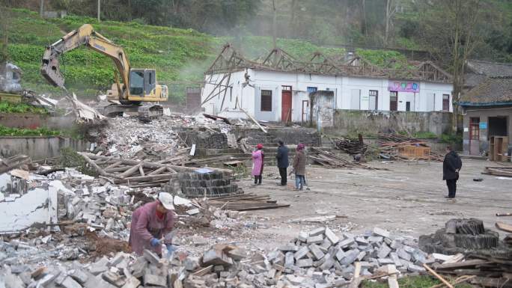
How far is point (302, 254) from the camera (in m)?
8.60
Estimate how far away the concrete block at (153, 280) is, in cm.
673.0
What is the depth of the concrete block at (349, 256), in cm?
845.3
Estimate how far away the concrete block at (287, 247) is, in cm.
881.2
